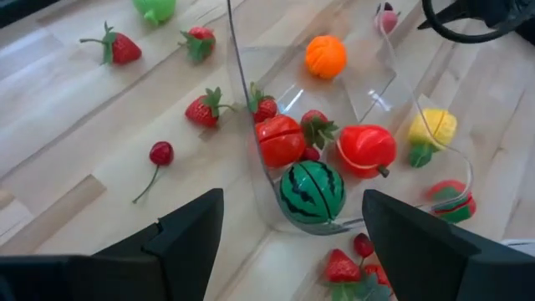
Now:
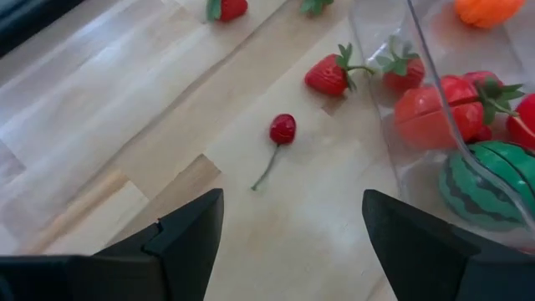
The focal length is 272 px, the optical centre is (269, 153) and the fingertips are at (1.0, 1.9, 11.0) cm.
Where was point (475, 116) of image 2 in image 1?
[297, 143]
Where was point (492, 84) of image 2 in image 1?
[317, 119]
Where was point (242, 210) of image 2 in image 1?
[122, 219]
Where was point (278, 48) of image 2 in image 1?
[166, 88]
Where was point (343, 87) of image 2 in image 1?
[212, 120]
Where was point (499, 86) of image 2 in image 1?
[323, 121]
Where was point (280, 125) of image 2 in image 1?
[157, 150]
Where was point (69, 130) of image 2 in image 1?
out of view
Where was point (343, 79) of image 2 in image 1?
[209, 115]
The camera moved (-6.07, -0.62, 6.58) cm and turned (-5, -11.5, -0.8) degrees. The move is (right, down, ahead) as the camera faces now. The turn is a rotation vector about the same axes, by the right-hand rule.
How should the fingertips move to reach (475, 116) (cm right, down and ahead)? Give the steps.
Same point in image 1: (297, 143)
Lens distortion: small
Without the rotation = (297, 143) rotated by (5, 11.5, 0.8) degrees = (355, 119)
Disparity in x = 355 - 475 = -120 px
Pixels from centre = 355 - 269 = 86 px
Depth = (focal length × move right - pixels from centre × move ahead) / disparity = (272 × (-6.07) - 86 × 6.58) / (-120) = (-1651.04 - 565.88) / (-120) = -2216.92 / (-120) = 18.5 cm
Right of the camera ≈ 14.2 cm
Down from the camera ≈ -2.5 cm
Offset = (right, down, depth) - fingertips = (14.2, -2.5, 18.5) - (1.0, 1.9, 11.0) = (13.2, -4.4, 7.5) cm
Is that point where the fingertips would close? no
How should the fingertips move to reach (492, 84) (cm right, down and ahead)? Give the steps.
Same point in image 1: (317, 119)
Lens distortion: small
Without the rotation = (317, 119) rotated by (5, 11.5, 0.8) degrees = (378, 93)
Disparity in x = 378 - 492 = -114 px
Pixels from centre = 378 - 269 = 109 px
Depth = (focal length × move right - pixels from centre × move ahead) / disparity = (272 × (-6.07) - 109 × 6.58) / (-114) = (-1651.04 - 717.22) / (-114) = -2368.26 / (-114) = 20.8 cm
Right of the camera ≈ 17.3 cm
Down from the camera ≈ -5.4 cm
Offset = (right, down, depth) - fingertips = (17.3, -5.4, 20.8) - (1.0, 1.9, 11.0) = (16.3, -7.3, 9.8) cm
Is that point where the fingertips would close? no
